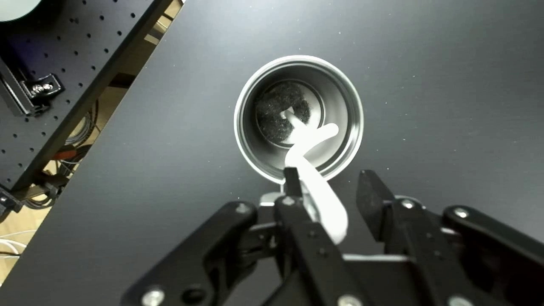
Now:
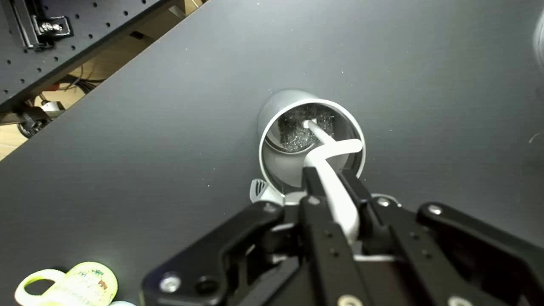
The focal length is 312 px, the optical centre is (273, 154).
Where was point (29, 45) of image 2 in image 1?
[26, 111]
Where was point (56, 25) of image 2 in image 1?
[46, 85]
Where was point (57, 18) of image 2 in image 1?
[45, 77]
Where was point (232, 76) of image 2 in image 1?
[227, 77]
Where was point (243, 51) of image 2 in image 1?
[230, 48]
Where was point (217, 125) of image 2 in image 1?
[227, 132]
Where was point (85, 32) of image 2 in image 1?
[74, 83]
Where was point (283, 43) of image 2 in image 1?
[268, 26]
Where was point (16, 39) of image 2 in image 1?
[14, 111]
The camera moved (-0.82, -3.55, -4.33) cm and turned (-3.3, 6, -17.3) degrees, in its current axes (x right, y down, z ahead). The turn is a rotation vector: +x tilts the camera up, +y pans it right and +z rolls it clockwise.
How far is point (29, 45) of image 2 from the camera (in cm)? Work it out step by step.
Same point in image 1: (26, 111)
Lens distortion: small
With the camera's turn undone = (26, 111) rotated by (3.3, -6, 17.3) degrees = (-6, 3)
Parallax in y = 3 - 45 = -42 px
Pixels from centre = 3 - 154 = -151 px
Depth = (focal length * move down - pixels from centre * move ahead) / parallax = (312 * (-3.55) - (-151) * (-4.33)) / (-42) = (-1107.6 - 653.83) / (-42) = -1761.43 / (-42) = 41.9 cm
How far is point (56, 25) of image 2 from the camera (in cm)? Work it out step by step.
Same point in image 1: (46, 85)
Lens distortion: small
With the camera's turn undone = (46, 85) rotated by (3.3, -6, 17.3) degrees = (25, -18)
Parallax in y = -18 - 25 = -43 px
Pixels from centre = -18 - 154 = -172 px
Depth = (focal length * move down - pixels from centre * move ahead) / parallax = (312 * (-3.55) - (-172) * (-4.33)) / (-43) = (-1107.6 - 744.76) / (-43) = -1852.36 / (-43) = 43.1 cm
